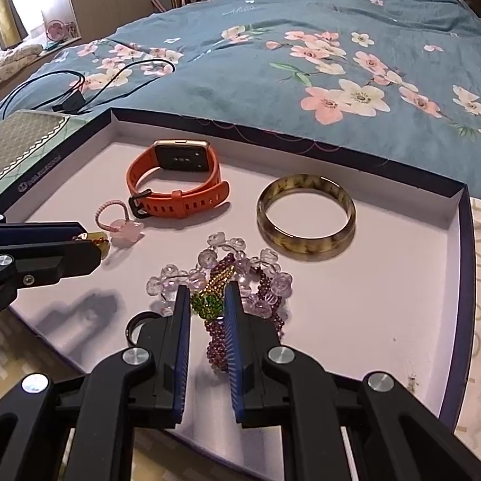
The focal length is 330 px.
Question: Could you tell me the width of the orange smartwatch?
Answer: ~2.7 in.

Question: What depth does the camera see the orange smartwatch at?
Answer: ~9.4 in.

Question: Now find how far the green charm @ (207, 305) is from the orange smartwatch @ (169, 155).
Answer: ~5.4 in.

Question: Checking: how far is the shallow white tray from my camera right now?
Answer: ~5.8 in.

